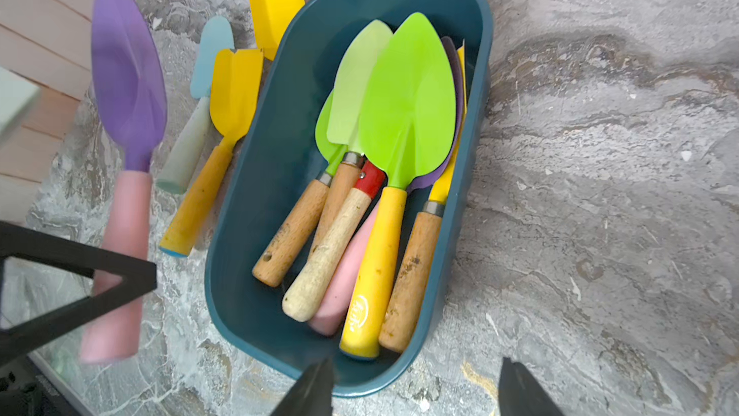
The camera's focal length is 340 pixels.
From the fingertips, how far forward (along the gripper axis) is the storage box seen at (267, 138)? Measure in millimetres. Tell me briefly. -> 183 mm in the pointing direction.
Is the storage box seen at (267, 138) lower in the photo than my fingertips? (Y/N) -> N.
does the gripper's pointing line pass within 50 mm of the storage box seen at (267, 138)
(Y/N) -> N
